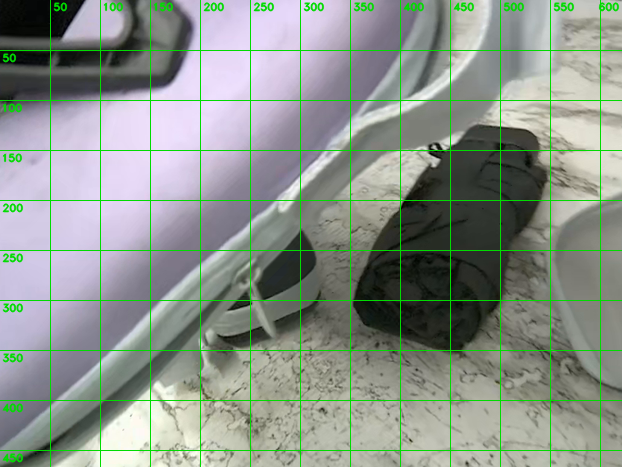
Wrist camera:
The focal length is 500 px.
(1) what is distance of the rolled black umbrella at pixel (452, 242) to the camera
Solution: 10.5 inches
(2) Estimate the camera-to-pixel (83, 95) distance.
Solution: 5.0 inches
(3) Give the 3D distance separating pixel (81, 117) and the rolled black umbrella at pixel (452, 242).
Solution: 7.7 inches
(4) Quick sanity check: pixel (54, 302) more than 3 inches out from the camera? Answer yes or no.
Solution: Yes
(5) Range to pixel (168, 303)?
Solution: 4.5 inches
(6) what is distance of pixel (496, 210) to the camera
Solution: 11.7 inches
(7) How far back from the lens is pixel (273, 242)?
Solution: 4.6 inches
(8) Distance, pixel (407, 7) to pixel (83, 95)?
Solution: 3.2 inches
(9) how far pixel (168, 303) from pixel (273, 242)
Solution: 1.1 inches
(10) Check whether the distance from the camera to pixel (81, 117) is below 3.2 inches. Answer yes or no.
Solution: No
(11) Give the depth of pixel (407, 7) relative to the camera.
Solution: 3.9 inches
